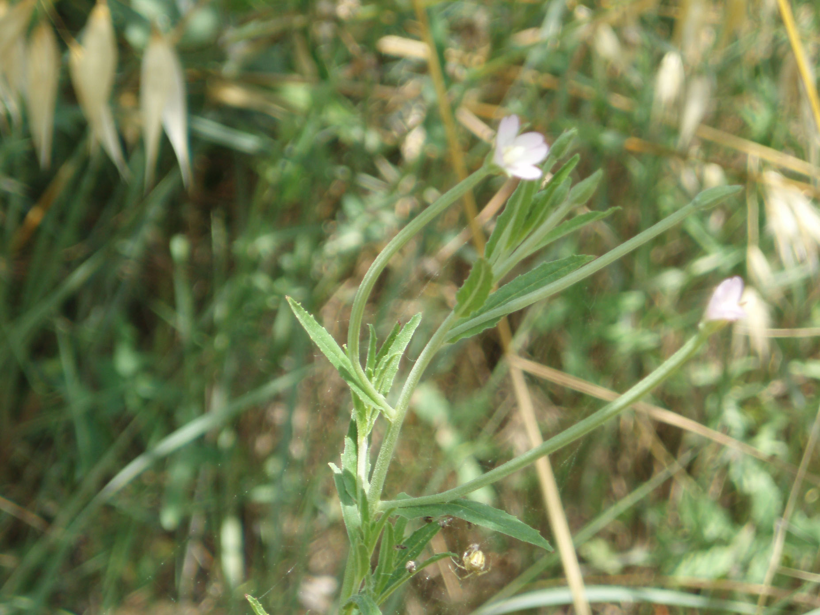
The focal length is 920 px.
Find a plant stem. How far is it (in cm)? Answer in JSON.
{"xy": [571, 431], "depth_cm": 13.0}
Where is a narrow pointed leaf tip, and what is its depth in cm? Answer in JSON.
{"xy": [480, 519], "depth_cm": 14.1}
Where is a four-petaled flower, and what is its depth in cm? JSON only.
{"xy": [519, 150], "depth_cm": 14.2}
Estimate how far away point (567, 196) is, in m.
0.141
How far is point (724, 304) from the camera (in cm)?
13.4
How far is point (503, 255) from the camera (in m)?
0.142
